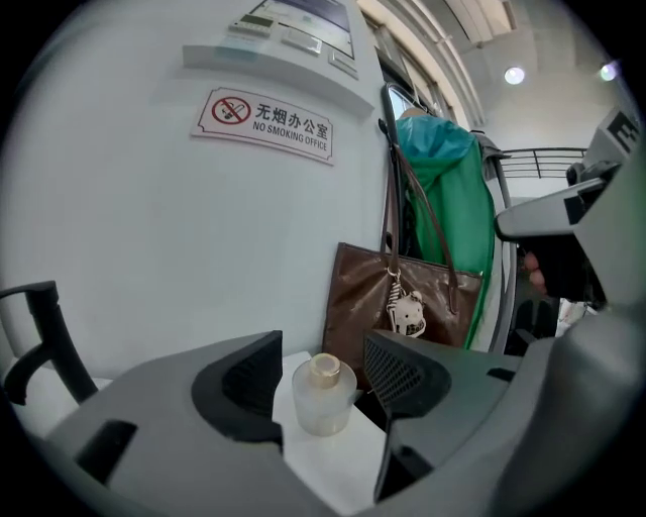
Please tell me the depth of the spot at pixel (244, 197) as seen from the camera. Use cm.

The depth is 20.3 centimeters.

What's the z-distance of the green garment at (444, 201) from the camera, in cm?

Depth: 34.2 centimeters.

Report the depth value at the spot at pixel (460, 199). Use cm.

It's about 31.0 centimeters away.

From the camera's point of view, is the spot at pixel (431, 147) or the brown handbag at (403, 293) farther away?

The spot at pixel (431, 147) is farther.

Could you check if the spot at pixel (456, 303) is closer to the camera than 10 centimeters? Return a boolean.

False

